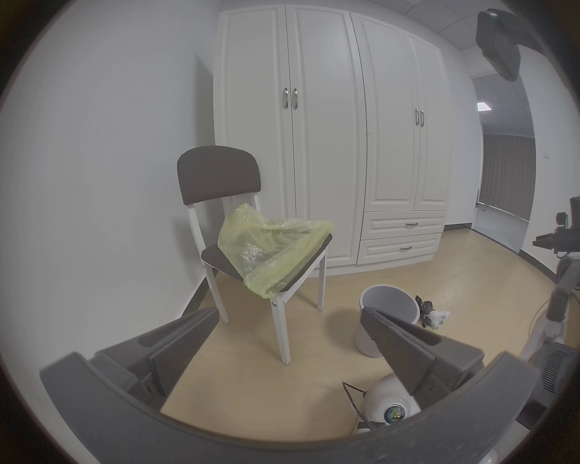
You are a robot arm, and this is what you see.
**Question:** Estimate, in the real 3D scene, the distance from the spot at pixel [375, 198] to the spot at pixel [184, 227]. Give it in centimetres. Roughly is fine. Digits only.
**Answer:** 109

**Question:** the depth at the spot at pixel [251, 308]? Give it in centimetres. Roughly is fine. Digits only.
**Answer:** 80

**Question:** How far off is the spot at pixel [251, 308] from the spot at pixel [294, 249]? Give it in centimetres. Roughly is fine. Digits only.
**Answer:** 57

**Question:** Let me know the depth of the spot at pixel [294, 249]. Give it in centimetres. Roughly is fine. Digits only.
**Answer:** 43

**Question:** how far between the spot at pixel [362, 145] and the spot at pixel [401, 196]
Give it in centimetres. Roughly is fine. Digits only.
**Answer:** 41

**Question:** I'd like the distance from the camera to the spot at pixel [322, 172]. Give it in centimetres. Roughly is fine. Digits only.
**Answer:** 77

**Question:** how about the spot at pixel [401, 196], is it farther than 36 cm from the camera
Write 1 for yes and 0 for no.
**Answer:** 1

